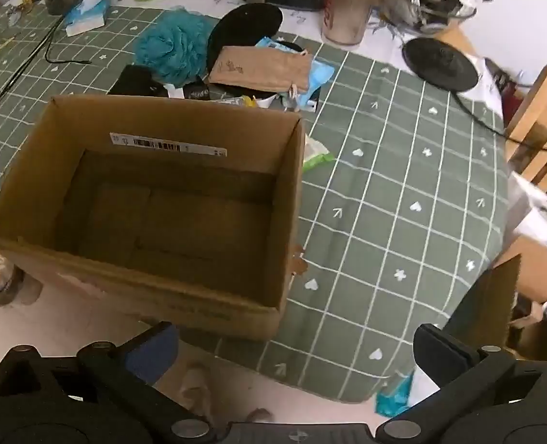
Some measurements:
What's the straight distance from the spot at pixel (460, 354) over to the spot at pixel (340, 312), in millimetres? 302 millimetres
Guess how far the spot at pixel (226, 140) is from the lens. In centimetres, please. 32.7 centimetres
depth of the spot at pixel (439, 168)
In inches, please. 18.7 inches
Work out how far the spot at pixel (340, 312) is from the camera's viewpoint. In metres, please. 0.386 metres
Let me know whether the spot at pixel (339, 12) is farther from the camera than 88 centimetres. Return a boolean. false
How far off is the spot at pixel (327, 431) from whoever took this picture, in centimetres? 5.5 centimetres
